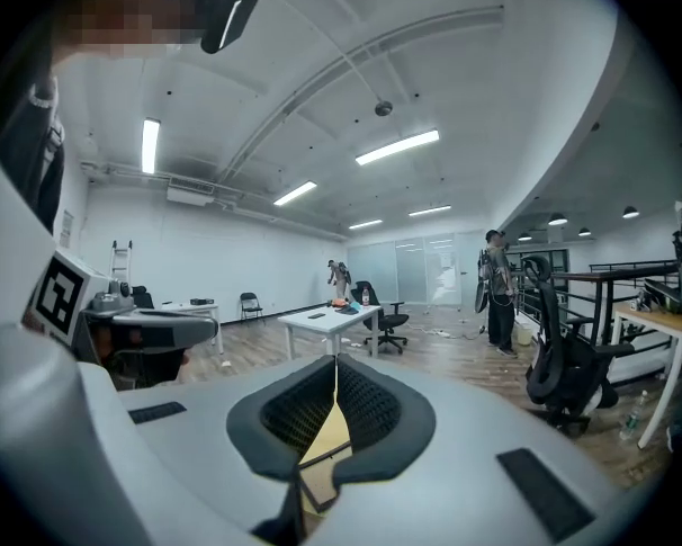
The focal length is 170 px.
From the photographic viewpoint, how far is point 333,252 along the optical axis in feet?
21.99

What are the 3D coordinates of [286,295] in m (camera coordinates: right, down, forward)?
(-1.659, 0.688, 5.027)

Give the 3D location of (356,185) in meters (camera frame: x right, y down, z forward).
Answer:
(0.435, -2.472, 4.485)

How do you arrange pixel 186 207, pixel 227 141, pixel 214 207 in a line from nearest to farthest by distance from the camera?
pixel 227 141
pixel 186 207
pixel 214 207

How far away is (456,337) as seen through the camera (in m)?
2.46

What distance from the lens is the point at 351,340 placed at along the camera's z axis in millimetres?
2807

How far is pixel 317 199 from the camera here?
525.5 cm

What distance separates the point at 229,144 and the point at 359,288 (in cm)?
335.7

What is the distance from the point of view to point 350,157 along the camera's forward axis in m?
3.25

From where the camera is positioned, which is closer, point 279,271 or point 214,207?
point 214,207

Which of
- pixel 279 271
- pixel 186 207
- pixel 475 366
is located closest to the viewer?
pixel 475 366

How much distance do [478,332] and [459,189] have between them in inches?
171.82

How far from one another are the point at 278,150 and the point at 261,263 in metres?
2.92

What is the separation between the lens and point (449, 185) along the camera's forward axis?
4318mm

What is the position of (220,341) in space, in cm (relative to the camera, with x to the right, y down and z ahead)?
(-187.7, 107.7, 222.1)

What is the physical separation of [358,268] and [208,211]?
5.35 meters

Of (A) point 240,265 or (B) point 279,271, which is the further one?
(B) point 279,271

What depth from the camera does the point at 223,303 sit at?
3636mm

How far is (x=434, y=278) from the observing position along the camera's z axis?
5.15 metres

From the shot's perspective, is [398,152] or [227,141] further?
[398,152]

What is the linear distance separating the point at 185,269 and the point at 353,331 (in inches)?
154.93

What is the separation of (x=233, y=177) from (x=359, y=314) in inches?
150.87

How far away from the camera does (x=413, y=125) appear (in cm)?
230.7
